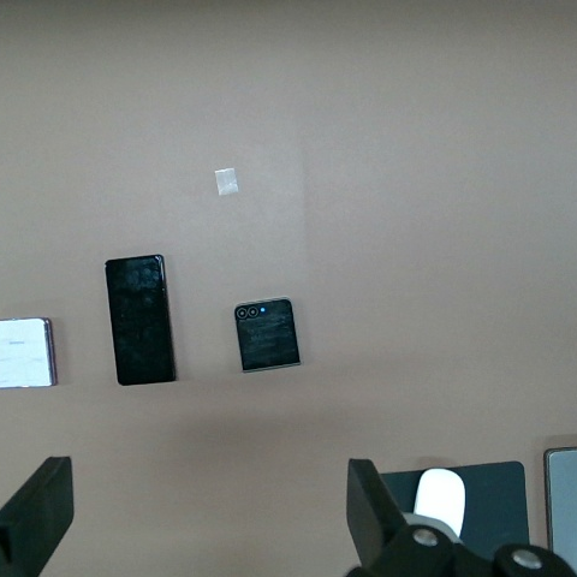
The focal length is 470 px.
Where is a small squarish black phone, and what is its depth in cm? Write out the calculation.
Location: (265, 321)
Edges: (262, 301), (271, 367)
Apparent size = √((271 - 262)² + (367 - 301)²) = 67 px
Real size ≈ 8.1 cm
Distance from the camera = focal length · real size / apparent size = 470 · 8.1 / 67 = 56.8 cm
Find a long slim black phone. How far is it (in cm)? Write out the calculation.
Location: (136, 285)
Edges: (133, 258), (147, 382)
Apparent size = √((147 - 133)² + (382 - 258)²) = 125 px
Real size ≈ 15.3 cm
Distance from the camera = focal length · real size / apparent size = 470 · 15.3 / 125 = 57.5 cm
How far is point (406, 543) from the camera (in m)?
0.10
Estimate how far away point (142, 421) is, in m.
0.59
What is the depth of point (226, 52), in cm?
55.2
